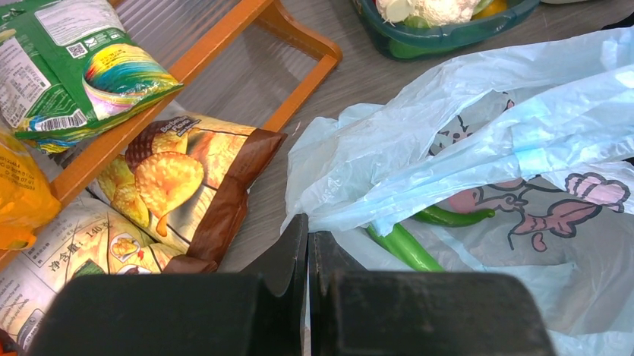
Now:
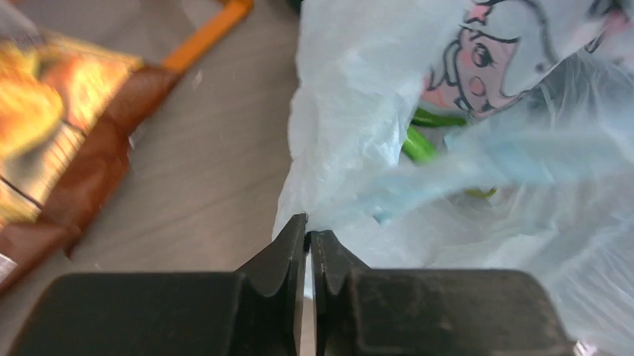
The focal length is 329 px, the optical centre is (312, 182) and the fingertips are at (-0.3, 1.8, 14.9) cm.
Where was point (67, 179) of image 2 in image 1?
[207, 224]
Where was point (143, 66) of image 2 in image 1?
[255, 132]
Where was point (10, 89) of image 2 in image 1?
[173, 165]
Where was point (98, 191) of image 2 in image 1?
[226, 231]
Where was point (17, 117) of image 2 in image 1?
[177, 183]
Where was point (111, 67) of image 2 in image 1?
[235, 140]
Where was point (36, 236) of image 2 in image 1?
[189, 268]
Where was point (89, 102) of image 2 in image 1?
[220, 167]
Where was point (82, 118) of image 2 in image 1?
[216, 180]
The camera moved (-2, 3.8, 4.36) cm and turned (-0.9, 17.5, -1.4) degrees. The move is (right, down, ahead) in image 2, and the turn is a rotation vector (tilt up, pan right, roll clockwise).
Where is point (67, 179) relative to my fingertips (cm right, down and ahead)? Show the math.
Same point in image 1: (207, 224)
Lens distortion: small
Corrected for the turn = (207, 224) rotated by (0.9, -17.5, 1.4) degrees = (79, 221)
Disparity in y = 221 - 179 = 42 px
Pixels from centre = 221 - 182 = 39 px
Depth = (focal length · move down - pixels from centre · move ahead) / disparity = (329 · 3.8 - 39 · 4.36) / 42 = (1250.2 - 170.04) / 42 = 1080.16 / 42 = 25.7 cm
Right of the camera ≈ -19.4 cm
Down from the camera ≈ -0.2 cm
Offset = (right, down, depth) - fingertips = (-19.4, -0.2, 25.7) - (-0.3, 1.8, 14.9) = (-19.1, -2.0, 10.8) cm
Would the fingertips close on that exact spot? no
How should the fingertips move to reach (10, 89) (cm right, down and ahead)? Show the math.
Same point in image 1: (173, 165)
Lens distortion: small
Corrected for the turn = (173, 165) rotated by (0.9, -17.5, 1.4) degrees = (32, 150)
Disparity in y = 150 - 89 = 61 px
Pixels from centre = 150 - 182 = -32 px
Depth = (focal length · move down - pixels from centre · move ahead) / disparity = (329 · 3.8 - (-32) · 4.36) / 61 = (1250.2 - (-139.52)) / 61 = 1389.72 / 61 = 22.8 cm
Right of the camera ≈ -21.2 cm
Down from the camera ≈ -6.5 cm
Offset = (right, down, depth) - fingertips = (-21.2, -6.5, 22.8) - (-0.3, 1.8, 14.9) = (-20.9, -8.3, 7.9) cm
Would the fingertips close on that exact spot? no
